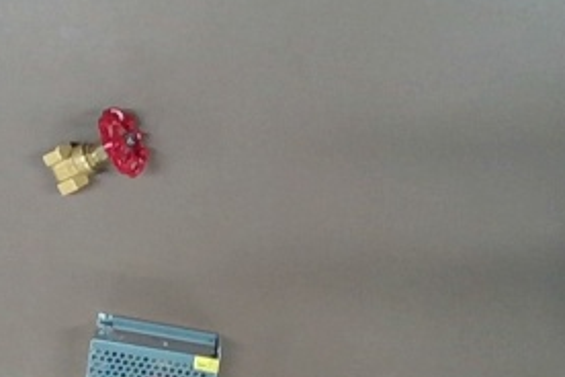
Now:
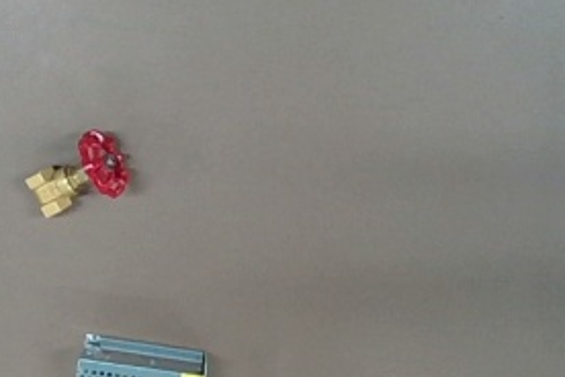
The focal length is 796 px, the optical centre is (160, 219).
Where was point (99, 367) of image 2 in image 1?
[112, 348]
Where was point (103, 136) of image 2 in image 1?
[123, 114]
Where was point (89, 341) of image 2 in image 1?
[101, 320]
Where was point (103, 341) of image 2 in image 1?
[116, 321]
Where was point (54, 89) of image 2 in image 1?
[74, 64]
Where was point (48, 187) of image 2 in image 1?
[65, 164]
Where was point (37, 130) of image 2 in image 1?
[56, 105]
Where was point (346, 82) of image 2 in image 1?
[373, 67]
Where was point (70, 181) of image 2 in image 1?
[88, 159]
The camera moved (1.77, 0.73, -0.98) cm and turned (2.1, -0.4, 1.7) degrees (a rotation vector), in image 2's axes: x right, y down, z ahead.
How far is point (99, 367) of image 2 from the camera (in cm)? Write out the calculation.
Match in image 1: (112, 348)
Lens distortion: small
Corrected for the turn = (112, 348) rotated by (-2.1, 0.4, -1.7) degrees = (122, 379)
Disparity in x = 122 - 99 = 23 px
Pixels from centre = 122 - 160 = -38 px
Depth = (focal length * move right - pixels from centre * move ahead) / disparity = (796 * 1.77 - (-38) * (-0.98)) / 23 = (1408.92 - 37.24) / 23 = 1371.68 / 23 = 59.6 cm
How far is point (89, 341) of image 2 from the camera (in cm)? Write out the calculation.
Match in image 1: (101, 320)
Lens distortion: small
Corrected for the turn = (101, 320) rotated by (-2.1, 0.4, -1.7) degrees = (110, 351)
Disparity in x = 110 - 89 = 21 px
Pixels from centre = 110 - 160 = -50 px
Depth = (focal length * move right - pixels from centre * move ahead) / disparity = (796 * 1.77 - (-50) * (-0.98)) / 21 = (1408.92 - 49) / 21 = 1359.92 / 21 = 64.8 cm
